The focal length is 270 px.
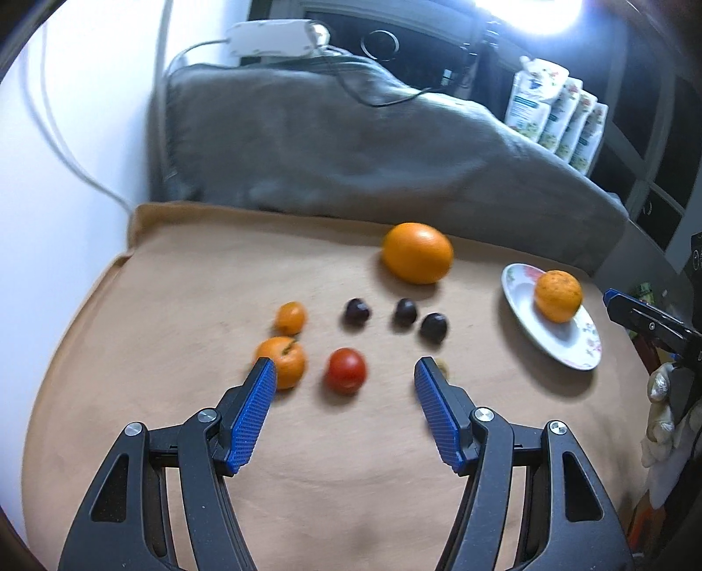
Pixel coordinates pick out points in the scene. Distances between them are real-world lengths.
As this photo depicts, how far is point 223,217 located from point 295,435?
10.08 inches

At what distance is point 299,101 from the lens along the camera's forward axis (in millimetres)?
234

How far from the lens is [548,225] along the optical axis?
0.345 meters

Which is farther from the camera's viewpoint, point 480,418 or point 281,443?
point 281,443

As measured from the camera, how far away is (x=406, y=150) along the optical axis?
271 mm

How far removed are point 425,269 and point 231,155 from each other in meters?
0.258

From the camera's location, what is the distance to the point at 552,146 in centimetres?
40.3

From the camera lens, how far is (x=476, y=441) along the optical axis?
0.064 meters

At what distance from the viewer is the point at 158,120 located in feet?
0.717

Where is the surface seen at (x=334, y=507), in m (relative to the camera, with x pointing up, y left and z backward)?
(-0.131, 0.007, -0.126)

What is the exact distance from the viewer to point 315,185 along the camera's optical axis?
29.0 cm

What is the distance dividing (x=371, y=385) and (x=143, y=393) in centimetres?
17.6

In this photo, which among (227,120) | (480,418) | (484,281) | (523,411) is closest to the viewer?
(480,418)

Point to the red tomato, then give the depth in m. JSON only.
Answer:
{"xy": [345, 370], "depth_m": 0.181}

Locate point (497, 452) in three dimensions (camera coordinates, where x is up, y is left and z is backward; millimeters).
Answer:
(-42, -40, -54)

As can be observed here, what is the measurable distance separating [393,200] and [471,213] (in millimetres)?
113

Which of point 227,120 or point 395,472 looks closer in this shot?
point 395,472

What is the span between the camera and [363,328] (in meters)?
0.238
